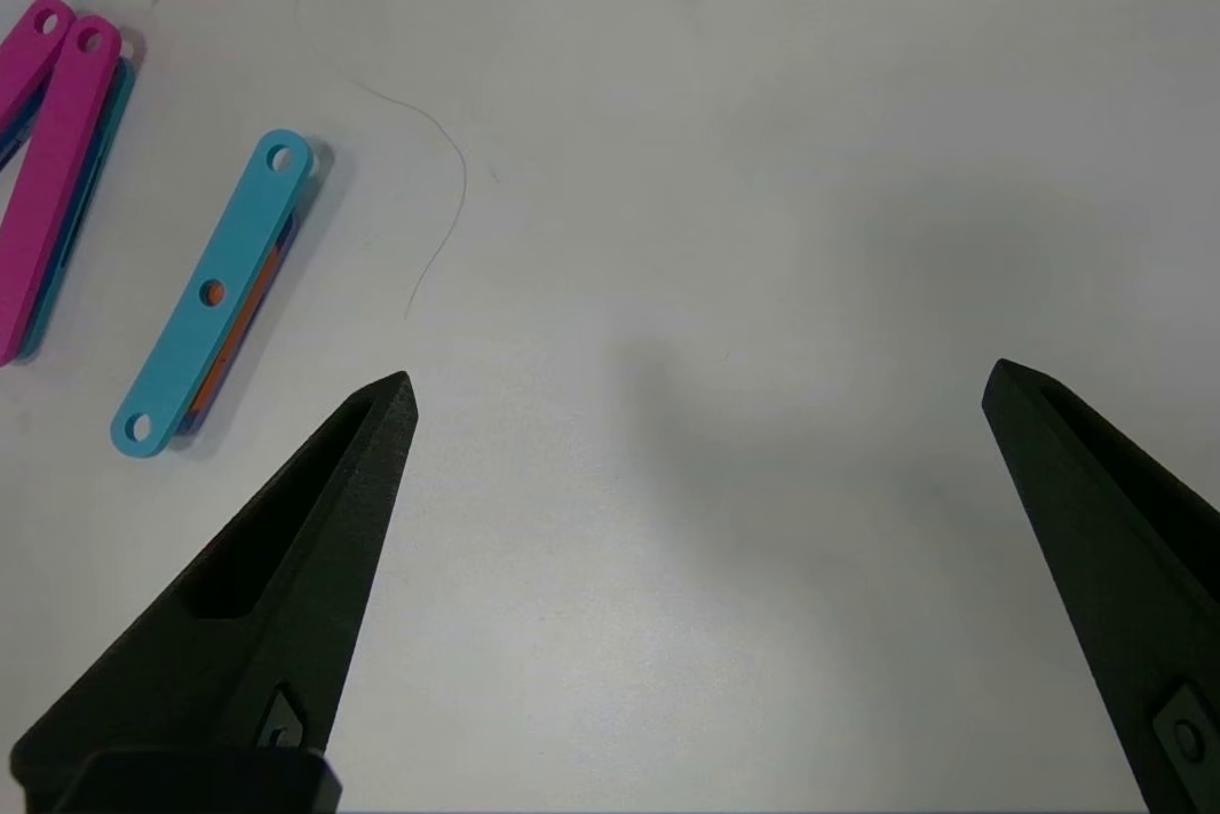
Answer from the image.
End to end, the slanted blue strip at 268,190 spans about 117 millimeters.
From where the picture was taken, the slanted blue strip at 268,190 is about 245 millimeters away.
